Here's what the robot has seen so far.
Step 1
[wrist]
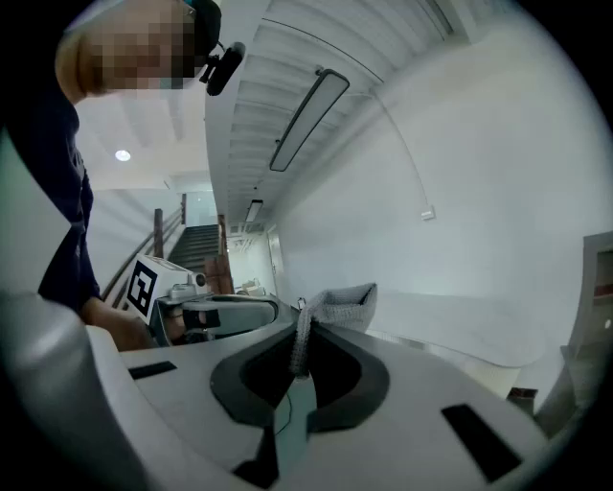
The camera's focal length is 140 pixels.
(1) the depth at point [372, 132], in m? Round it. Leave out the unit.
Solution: 1.0
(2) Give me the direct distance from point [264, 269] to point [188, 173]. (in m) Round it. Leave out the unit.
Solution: 3.8
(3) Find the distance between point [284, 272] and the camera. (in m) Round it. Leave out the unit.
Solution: 3.5
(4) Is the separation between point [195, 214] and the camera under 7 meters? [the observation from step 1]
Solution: Yep
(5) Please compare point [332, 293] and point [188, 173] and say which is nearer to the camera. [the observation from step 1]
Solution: point [332, 293]
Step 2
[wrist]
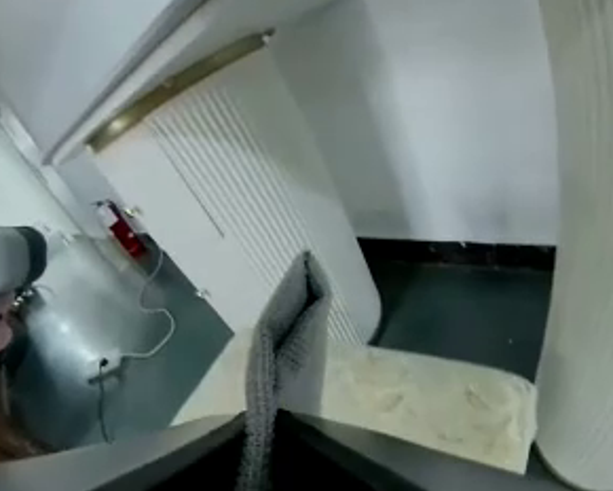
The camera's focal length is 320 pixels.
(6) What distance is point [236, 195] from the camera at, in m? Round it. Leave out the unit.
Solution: 0.5
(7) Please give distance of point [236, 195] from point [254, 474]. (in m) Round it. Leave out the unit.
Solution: 0.5
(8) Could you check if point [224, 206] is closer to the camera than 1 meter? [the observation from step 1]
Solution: Nope
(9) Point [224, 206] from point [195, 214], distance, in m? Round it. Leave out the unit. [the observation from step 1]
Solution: 2.6
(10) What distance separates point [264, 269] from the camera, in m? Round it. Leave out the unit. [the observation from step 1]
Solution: 4.9
